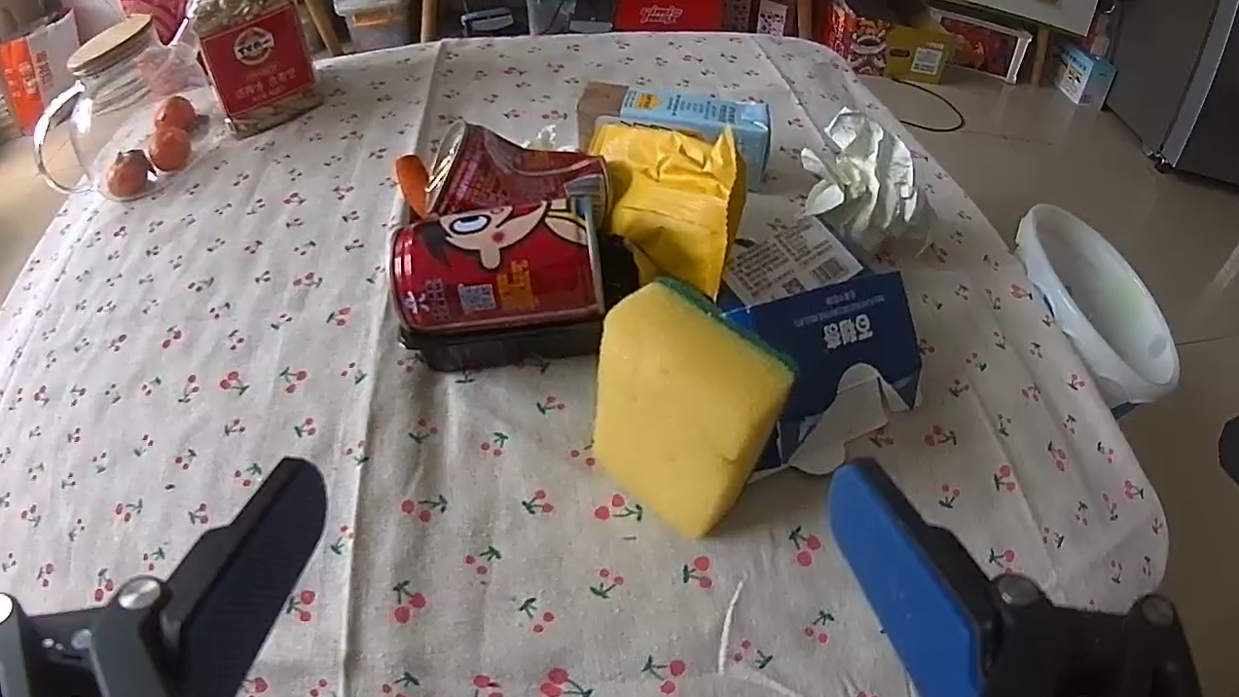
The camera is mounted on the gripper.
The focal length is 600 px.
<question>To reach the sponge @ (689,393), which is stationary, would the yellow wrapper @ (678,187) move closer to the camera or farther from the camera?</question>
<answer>closer</answer>
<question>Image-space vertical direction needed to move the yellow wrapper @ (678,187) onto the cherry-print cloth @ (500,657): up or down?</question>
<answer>down</answer>
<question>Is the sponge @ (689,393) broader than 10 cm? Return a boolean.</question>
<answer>false</answer>
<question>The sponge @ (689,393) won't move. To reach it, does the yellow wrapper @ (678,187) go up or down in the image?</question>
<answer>down</answer>
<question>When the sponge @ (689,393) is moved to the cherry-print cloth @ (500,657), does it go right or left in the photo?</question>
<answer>left</answer>
